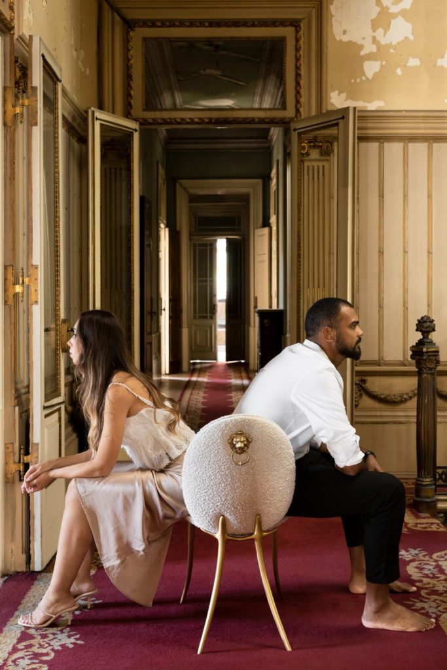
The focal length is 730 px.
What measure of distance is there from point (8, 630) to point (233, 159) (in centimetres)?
1061

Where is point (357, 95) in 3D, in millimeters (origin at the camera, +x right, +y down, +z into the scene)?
(979, -1746, 5293)

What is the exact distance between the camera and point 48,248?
12.2 ft

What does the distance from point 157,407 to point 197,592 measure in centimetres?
87

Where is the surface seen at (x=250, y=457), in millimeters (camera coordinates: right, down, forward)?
(92, 419, 2490)

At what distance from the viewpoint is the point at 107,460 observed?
2693 millimetres

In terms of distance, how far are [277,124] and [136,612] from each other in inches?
143

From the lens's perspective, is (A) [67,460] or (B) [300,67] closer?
(A) [67,460]

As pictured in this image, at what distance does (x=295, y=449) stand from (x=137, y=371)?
696 mm

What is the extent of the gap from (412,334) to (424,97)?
1.73 metres

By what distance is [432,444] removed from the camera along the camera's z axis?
4.46 meters

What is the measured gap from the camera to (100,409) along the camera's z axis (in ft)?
9.23

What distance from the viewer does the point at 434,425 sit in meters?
4.46

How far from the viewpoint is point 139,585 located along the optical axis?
276 centimetres

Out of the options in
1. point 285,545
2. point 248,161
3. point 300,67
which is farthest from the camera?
point 248,161

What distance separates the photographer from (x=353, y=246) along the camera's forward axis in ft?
15.8

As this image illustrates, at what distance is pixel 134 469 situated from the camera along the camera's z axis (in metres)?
2.96

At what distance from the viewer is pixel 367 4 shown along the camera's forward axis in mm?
5270

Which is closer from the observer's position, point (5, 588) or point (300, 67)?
point (5, 588)

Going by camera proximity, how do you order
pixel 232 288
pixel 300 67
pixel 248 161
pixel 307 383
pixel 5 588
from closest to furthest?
pixel 307 383 < pixel 5 588 < pixel 300 67 < pixel 248 161 < pixel 232 288

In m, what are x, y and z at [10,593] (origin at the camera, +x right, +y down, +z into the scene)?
(-0.92, 1.12, 3.14)

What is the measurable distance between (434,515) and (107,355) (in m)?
2.49

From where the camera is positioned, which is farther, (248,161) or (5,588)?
(248,161)
